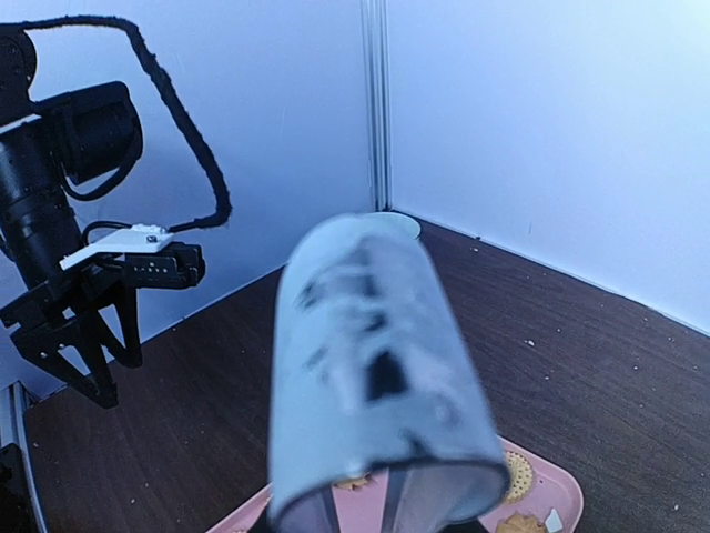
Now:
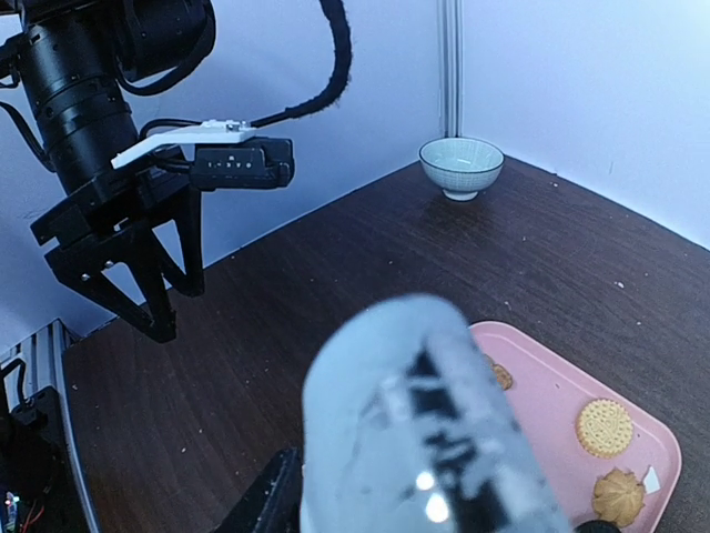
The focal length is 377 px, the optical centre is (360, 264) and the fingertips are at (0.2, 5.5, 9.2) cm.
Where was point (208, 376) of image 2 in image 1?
[152, 437]
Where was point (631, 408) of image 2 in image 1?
[532, 457]
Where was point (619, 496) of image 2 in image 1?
out of view
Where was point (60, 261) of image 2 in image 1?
[22, 342]
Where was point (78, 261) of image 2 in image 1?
[36, 343]
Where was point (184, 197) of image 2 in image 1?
[120, 287]
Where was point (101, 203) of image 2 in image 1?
[53, 300]
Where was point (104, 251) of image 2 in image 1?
[57, 337]
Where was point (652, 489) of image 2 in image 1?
[554, 528]
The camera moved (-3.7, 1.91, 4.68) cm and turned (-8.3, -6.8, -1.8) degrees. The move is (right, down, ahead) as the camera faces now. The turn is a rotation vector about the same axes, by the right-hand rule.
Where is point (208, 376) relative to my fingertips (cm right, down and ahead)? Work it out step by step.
Match in image 1: (152, 437)
Lens distortion: too large to triangulate
Estimated depth ~ 31.0 cm
Right of the camera ~ -13.7 cm
Down from the camera ~ 10.1 cm
From the fingertips = (right, down, depth) - fingertips = (-13.7, 10.1, 31.0) - (0.2, 5.5, 9.2) = (-13.9, 4.6, 21.8) cm
Would the fingertips close on that exact spot? no
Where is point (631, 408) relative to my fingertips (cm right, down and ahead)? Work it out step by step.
Match in image 1: (532, 457)
Lens distortion: too large to triangulate
Estimated depth ~ 22.6 cm
Right of the camera ~ 21.2 cm
Down from the camera ~ 11.2 cm
From the fingertips = (right, down, depth) - fingertips = (21.2, 11.2, 22.6) - (0.2, 5.5, 9.2) = (21.0, 5.7, 13.4) cm
Would the fingertips close on that exact spot? no
